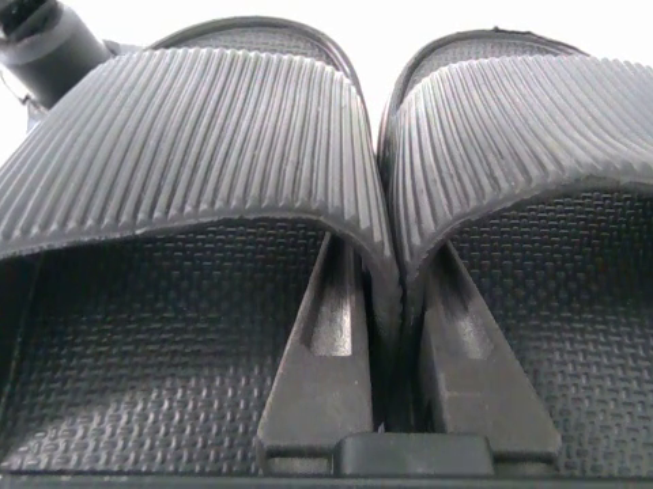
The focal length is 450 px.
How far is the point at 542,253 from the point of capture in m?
0.11

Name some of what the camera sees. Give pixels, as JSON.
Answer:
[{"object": "black slippers", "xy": [367, 150]}]

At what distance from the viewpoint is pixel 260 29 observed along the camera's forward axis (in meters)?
0.16

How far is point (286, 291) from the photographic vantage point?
0.345 ft

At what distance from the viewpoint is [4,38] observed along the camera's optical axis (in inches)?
12.42

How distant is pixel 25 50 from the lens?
31.5 centimetres

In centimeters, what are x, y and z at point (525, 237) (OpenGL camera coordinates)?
(5.3, 0.2, -11.4)

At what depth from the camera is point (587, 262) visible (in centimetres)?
11.4

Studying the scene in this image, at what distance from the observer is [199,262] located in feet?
0.36

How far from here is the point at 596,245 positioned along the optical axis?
116 millimetres

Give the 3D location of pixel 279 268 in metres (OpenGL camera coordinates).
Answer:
(-0.011, -0.006, -0.108)
